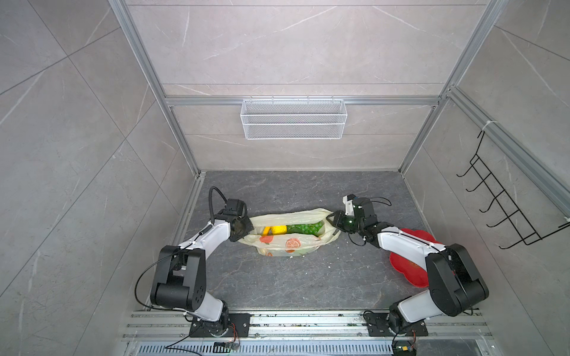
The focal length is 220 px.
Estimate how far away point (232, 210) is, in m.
0.74
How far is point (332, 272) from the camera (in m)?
0.87
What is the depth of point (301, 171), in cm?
123.6
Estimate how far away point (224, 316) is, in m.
0.66
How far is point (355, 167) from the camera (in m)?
1.25
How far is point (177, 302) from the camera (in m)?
0.44
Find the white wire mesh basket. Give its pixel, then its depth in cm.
(309, 121), 90.2 cm
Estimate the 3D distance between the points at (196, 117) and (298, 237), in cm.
72.6
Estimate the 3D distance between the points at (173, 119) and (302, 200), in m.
0.71
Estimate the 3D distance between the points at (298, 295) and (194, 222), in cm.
57.2
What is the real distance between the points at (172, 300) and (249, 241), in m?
0.43
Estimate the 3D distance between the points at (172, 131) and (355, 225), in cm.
92.4
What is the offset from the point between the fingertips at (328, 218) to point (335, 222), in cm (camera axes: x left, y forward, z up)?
-0.7, -10.5, 0.1
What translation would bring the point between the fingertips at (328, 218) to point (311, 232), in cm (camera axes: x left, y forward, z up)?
6.8, 4.8, -6.7
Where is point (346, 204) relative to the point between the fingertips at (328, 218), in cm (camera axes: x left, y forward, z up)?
-6.0, -6.1, 6.4
